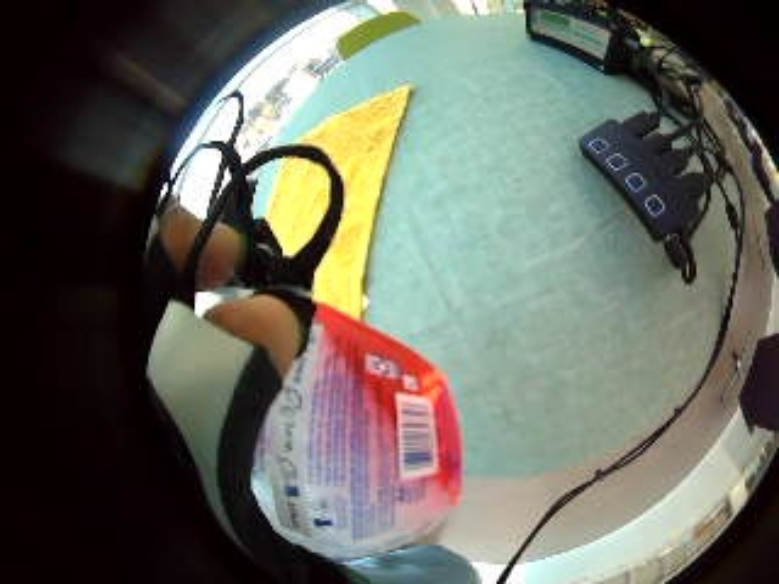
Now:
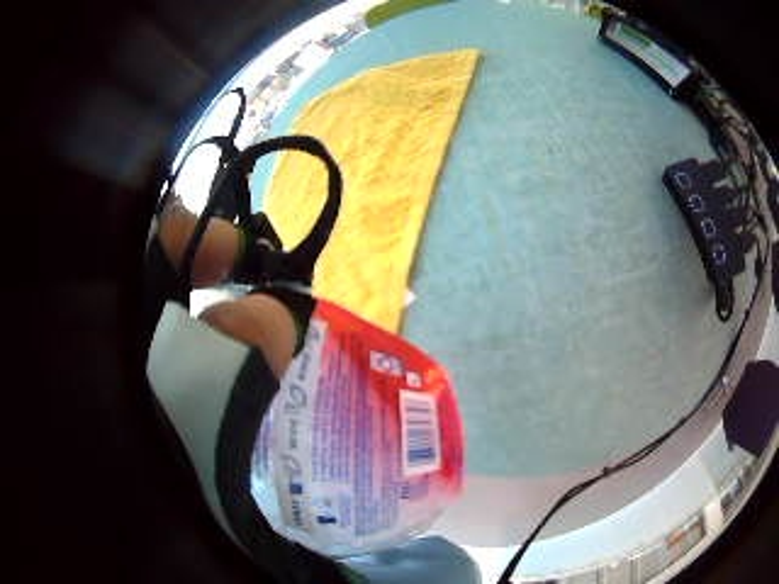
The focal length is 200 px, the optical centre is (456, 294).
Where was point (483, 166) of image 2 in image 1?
[409, 189]
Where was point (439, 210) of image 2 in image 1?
[380, 230]
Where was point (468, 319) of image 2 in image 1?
[407, 315]
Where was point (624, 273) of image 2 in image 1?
[545, 254]
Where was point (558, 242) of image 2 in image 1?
[472, 238]
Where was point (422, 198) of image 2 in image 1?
[368, 223]
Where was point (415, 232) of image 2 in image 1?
[364, 249]
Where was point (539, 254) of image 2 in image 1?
[456, 251]
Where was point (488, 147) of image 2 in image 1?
[413, 172]
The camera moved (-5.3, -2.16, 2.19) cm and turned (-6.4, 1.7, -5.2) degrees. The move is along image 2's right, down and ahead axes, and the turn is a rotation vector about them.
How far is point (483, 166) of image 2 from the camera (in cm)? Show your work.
Match in image 1: (409, 189)
Lens distortion: too large to triangulate
Depth by eye ≈ 11.6 cm
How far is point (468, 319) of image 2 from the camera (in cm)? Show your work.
Match in image 1: (407, 315)
Lens distortion: small
With the camera's turn undone = (407, 315) rotated by (6.4, -1.7, 5.2) degrees = (400, 288)
Disparity in x = 400 - 468 = -68 px
Pixels from centre = 400 - 456 = -56 px
Depth = (focal length × move right - pixels from centre × move ahead) / disparity = (200 × (-5.3) - (-56) × 2.19) / (-68) = (-1060 - (-122.64)) / (-68) = -937.36 / (-68) = 13.8 cm
